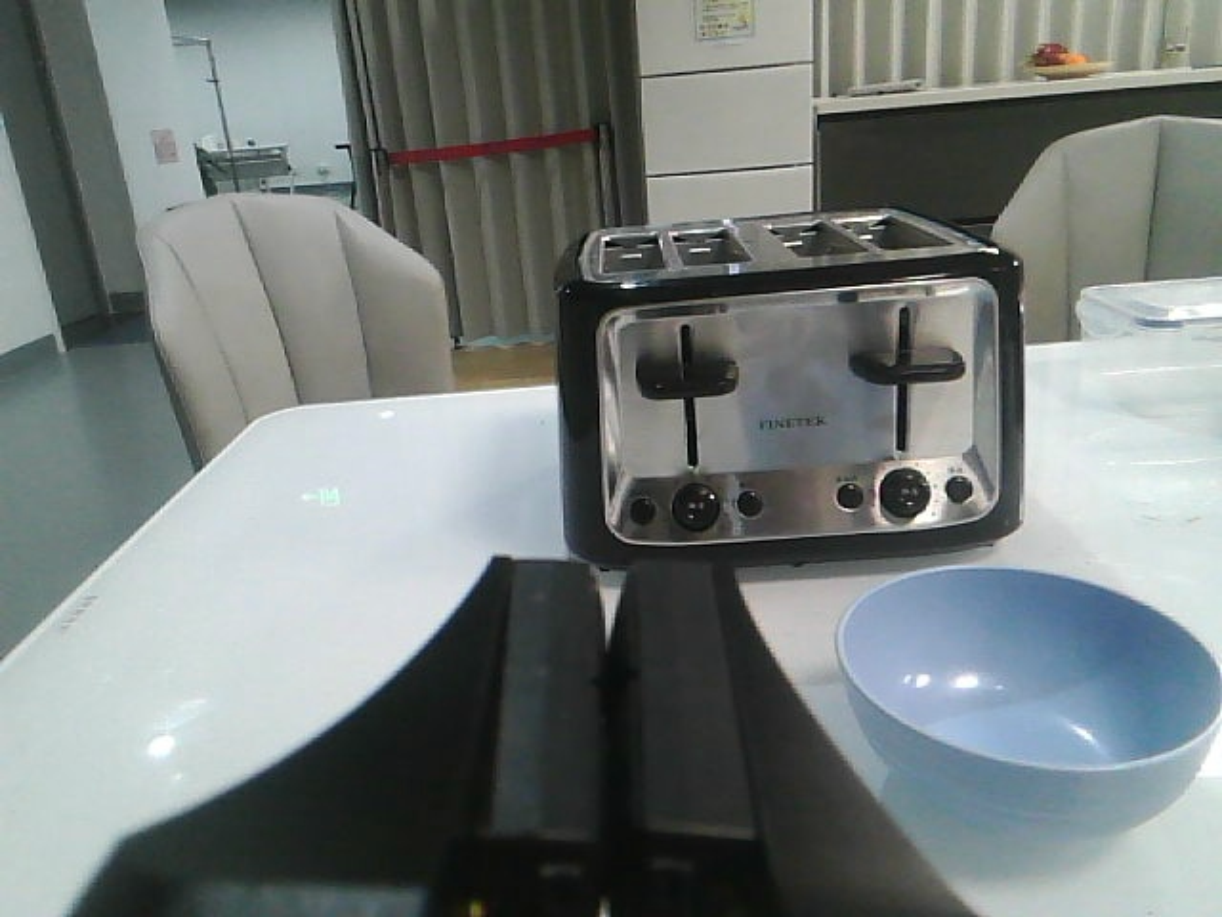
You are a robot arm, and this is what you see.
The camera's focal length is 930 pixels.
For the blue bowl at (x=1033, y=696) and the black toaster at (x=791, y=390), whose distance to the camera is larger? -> the black toaster
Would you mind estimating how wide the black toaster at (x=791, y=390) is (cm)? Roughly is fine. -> roughly 25 cm
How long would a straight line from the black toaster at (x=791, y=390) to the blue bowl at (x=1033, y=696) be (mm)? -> roughly 189 mm
